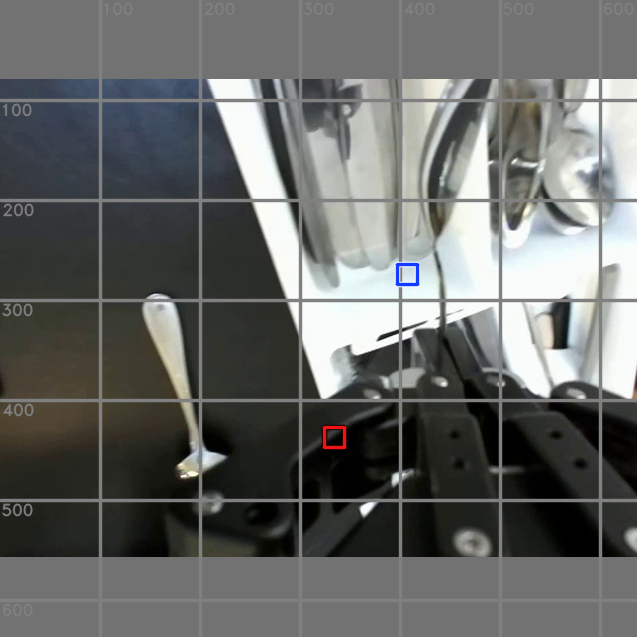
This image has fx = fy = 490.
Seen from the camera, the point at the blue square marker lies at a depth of 27.1 cm.
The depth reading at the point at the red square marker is 10.4 cm.
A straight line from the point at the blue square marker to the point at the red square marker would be 18.0 cm long.
